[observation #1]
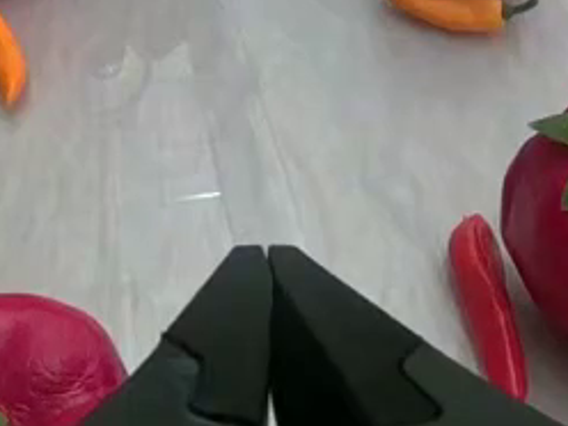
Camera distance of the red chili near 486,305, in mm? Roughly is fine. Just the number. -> 203
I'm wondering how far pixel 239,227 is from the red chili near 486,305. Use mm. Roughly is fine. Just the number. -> 73
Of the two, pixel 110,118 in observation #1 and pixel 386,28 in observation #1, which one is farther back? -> pixel 386,28 in observation #1
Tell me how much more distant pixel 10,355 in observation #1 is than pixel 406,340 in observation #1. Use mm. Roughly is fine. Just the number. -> 32
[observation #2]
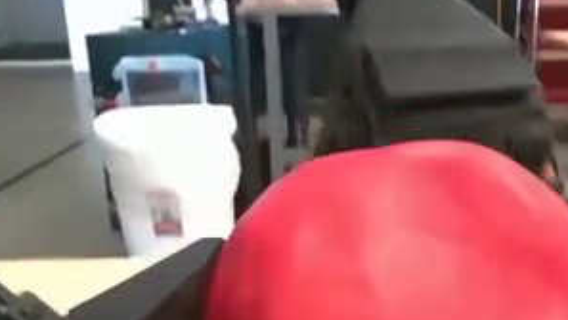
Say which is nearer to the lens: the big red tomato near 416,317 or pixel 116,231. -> big red tomato near 416,317
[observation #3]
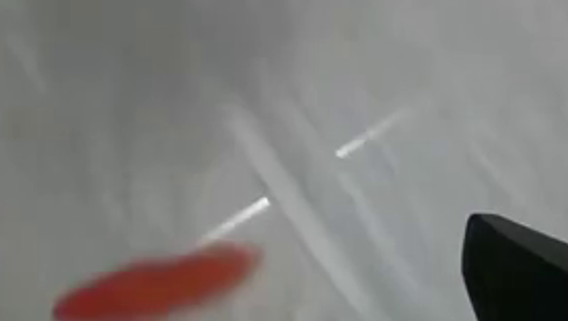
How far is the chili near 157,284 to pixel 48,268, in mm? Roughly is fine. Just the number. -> 32
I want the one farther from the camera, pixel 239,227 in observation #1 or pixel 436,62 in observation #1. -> pixel 436,62 in observation #1
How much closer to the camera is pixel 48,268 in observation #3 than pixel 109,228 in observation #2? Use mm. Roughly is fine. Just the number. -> 2178
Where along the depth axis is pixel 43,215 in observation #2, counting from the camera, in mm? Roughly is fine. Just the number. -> 2538
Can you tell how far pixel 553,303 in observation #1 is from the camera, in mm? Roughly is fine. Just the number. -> 182
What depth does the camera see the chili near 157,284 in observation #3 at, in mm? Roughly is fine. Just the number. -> 189
